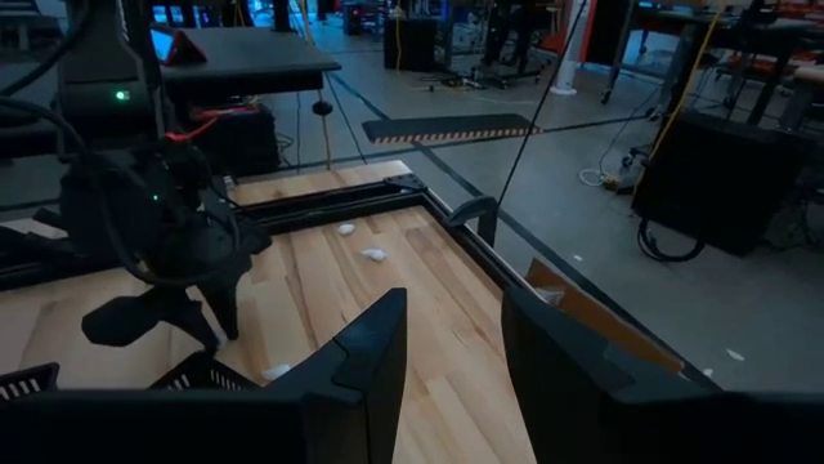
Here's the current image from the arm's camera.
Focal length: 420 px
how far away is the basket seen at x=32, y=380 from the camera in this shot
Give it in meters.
Depth: 0.357 m.

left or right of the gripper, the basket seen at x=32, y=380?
Pretty sure it's left.

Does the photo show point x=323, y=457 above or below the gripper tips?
In the photo, point x=323, y=457 is below the gripper tips.

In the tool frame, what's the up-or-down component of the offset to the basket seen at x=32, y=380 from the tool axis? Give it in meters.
It's 0.189 m down.

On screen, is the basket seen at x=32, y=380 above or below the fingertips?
The basket seen at x=32, y=380 appears below the fingertips in the picture.

